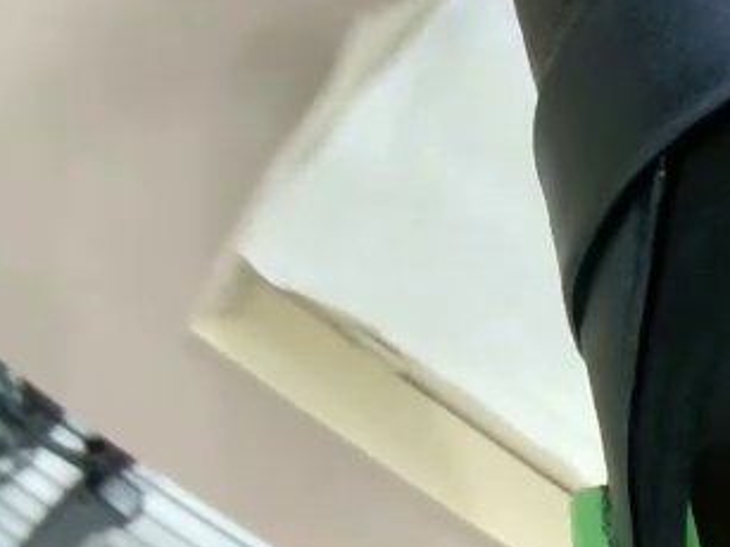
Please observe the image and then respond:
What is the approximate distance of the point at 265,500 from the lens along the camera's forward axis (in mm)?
468

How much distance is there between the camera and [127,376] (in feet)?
1.48

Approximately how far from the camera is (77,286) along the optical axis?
0.44m

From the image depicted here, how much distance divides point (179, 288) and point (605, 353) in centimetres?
35.3

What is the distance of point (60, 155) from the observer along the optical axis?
0.41 m

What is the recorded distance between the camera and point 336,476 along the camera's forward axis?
1.490 feet

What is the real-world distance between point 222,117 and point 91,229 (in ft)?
0.31

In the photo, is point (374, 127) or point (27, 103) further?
point (27, 103)

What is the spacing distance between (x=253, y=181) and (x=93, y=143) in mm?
84

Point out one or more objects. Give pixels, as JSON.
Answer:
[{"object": "box", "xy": [348, 362]}]

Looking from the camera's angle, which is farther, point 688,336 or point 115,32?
point 115,32

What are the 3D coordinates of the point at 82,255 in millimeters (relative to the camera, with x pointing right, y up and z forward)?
(-147, 11, 430)

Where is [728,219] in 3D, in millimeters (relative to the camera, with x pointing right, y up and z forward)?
(37, 6, 81)

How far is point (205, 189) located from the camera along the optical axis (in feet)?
1.33

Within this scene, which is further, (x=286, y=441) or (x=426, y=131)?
(x=286, y=441)

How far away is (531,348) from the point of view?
0.34m

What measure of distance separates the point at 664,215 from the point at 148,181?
0.35 meters

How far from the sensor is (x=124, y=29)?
1.256ft
